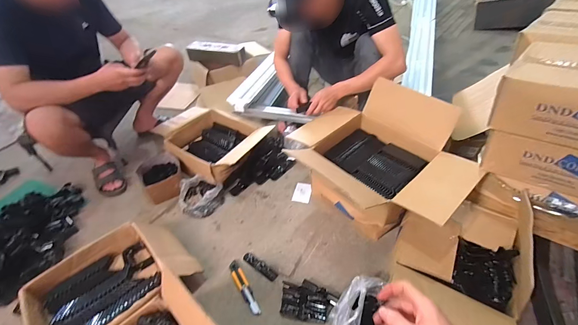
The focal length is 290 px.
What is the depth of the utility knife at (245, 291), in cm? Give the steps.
Edge pixels: (232, 262), (256, 315)
Real size across the line of sight ≈ 18.0 cm
Apparent size = sqrt((256 - 232)^2 + (315 - 262)^2) = 58 px
Distance = focal length * real size / apparent size = 290 * 18.0 / 58 = 90.0 cm
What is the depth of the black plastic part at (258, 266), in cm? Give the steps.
Edge pixels: (245, 253), (276, 278)
Real size across the line of sight ≈ 12.8 cm
Apparent size = sqrt((276 - 245)^2 + (278 - 253)^2) = 40 px
Distance = focal length * real size / apparent size = 290 * 12.8 / 40 = 92.8 cm
